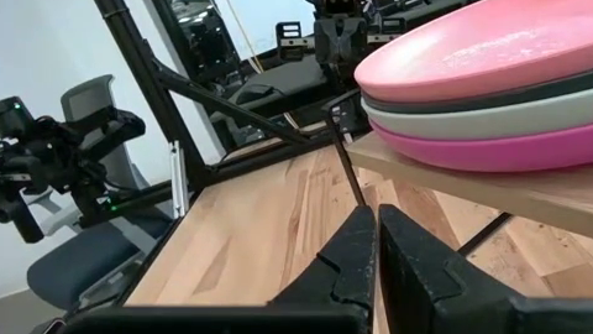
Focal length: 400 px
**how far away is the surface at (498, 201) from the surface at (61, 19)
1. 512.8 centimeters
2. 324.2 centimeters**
2. 324.2 centimeters

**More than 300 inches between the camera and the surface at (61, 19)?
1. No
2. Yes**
1. No

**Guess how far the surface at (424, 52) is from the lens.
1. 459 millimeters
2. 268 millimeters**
2. 268 millimeters

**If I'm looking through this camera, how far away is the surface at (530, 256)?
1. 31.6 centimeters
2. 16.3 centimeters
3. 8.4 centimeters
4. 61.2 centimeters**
1. 31.6 centimeters

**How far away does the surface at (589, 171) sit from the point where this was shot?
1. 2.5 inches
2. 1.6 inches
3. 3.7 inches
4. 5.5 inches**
4. 5.5 inches

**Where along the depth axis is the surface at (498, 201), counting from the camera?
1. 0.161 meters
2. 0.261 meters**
1. 0.161 meters

